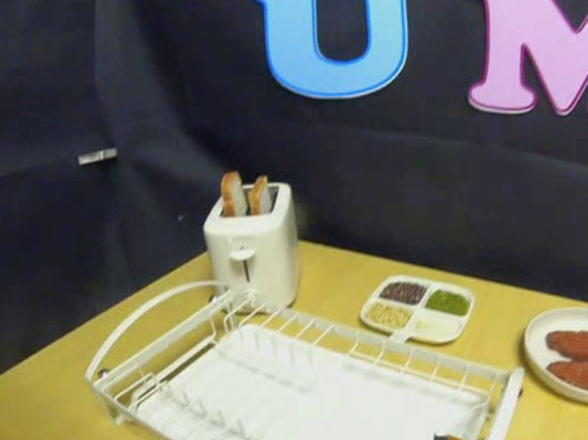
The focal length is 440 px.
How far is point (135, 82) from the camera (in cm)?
87.4
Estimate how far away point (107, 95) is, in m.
0.850
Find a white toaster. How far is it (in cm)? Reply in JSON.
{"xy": [249, 241], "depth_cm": 58.4}
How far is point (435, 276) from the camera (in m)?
0.751
